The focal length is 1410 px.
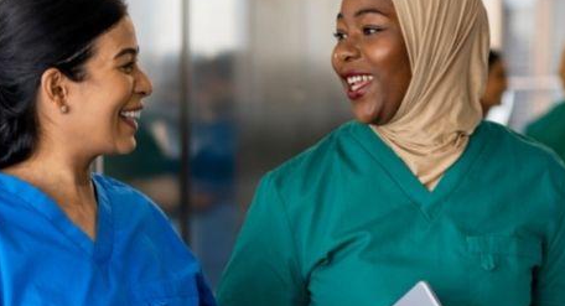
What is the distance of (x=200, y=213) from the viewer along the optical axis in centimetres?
354

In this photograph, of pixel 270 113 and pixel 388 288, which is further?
pixel 270 113

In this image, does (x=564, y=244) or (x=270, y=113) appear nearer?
(x=564, y=244)

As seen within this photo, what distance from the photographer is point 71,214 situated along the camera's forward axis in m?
1.73

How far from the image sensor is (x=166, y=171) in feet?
11.0

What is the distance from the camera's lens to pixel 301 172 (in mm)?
2011

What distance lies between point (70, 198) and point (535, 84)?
109 inches

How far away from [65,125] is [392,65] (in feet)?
1.58

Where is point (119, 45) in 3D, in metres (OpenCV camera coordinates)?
(-0.20, -0.13, 1.75)

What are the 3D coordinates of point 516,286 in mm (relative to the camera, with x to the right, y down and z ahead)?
(325, 186, 1937)

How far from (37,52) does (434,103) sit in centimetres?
58

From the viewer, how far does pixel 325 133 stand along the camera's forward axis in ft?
12.9

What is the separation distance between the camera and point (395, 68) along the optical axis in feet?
6.42

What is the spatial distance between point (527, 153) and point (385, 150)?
0.68 ft

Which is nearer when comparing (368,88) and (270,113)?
(368,88)

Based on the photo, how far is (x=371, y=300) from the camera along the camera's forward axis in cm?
193

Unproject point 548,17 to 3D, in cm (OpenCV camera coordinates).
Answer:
(82, -42, 435)

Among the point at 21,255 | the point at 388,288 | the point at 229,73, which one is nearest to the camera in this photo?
the point at 21,255

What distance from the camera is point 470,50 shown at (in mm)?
2033

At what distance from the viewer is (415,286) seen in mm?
1781

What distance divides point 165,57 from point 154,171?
272 millimetres

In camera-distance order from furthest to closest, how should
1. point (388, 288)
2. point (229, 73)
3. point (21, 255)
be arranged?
point (229, 73), point (388, 288), point (21, 255)

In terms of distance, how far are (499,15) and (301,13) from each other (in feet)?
2.66
